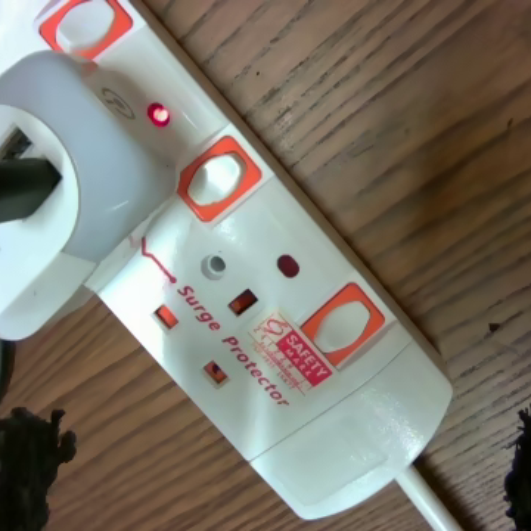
Question: Depth to the small red light near [157, 112], please. Report lengths in mm.
Answer: 131 mm

Question: Which direction, left or right, aligns the end effector with the small red light near [157, 112]?
Answer: left

Question: wrist view, how much up or down to line the jaws with the small red light near [157, 112]? Report lengths in mm.
Answer: up 54 mm

